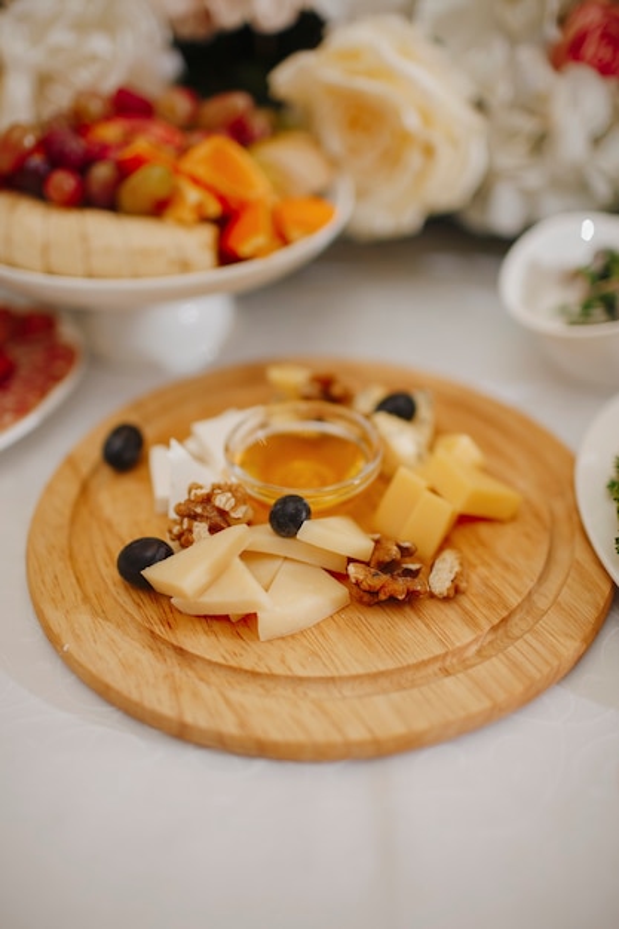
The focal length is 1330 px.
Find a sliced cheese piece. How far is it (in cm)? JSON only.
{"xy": [198, 563], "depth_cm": 65.1}
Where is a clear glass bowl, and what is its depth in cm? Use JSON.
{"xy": [305, 453], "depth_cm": 75.3}
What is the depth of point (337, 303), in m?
0.967
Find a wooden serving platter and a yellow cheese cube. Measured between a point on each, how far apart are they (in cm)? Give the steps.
Wooden serving platter: pixel (348, 649), depth ≈ 64.2 cm
Yellow cheese cube: pixel (471, 488), depth ≈ 70.6 cm
Difference in the image plane ≈ 10.2 cm
Depth difference = 70.6 − 64.2 = 6.4 cm
Total distance = √(difference in the image plane² + depth difference²) = √(10.2² + 6.4²) = 12.0 cm
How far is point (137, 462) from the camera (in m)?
0.771
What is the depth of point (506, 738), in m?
0.620
